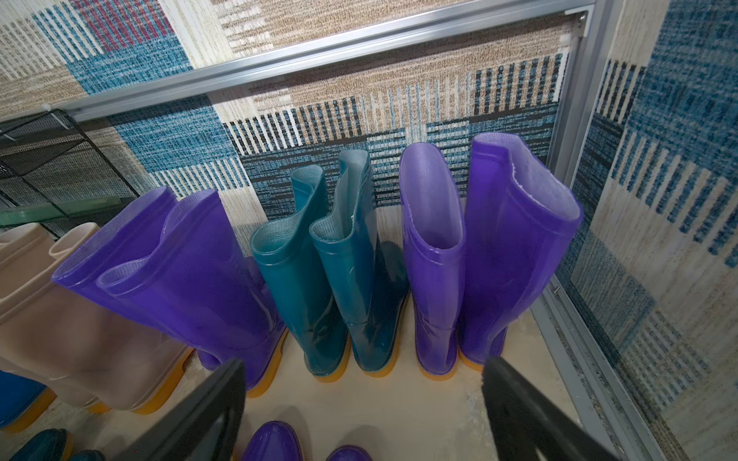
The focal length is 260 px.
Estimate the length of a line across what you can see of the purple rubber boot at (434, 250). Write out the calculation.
Actual span: about 28.6 cm
Edges: (428, 143), (442, 379)
Span in pixels = sqrt((442 - 428)^2 + (379 - 143)^2) = 236 px
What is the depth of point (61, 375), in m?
0.323
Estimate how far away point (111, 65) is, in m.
0.421
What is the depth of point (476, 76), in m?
0.386
